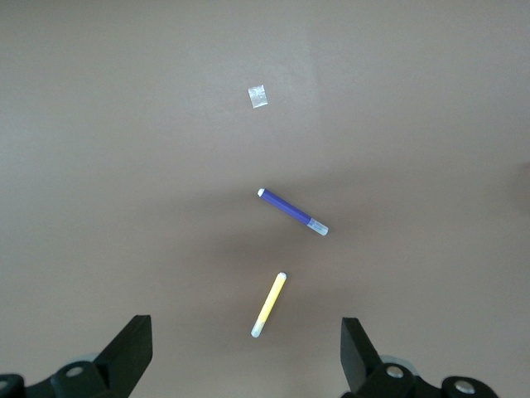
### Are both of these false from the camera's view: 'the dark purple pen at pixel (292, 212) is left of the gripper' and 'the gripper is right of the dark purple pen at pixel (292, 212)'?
Yes.

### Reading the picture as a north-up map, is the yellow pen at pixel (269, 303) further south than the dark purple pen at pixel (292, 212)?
Yes.

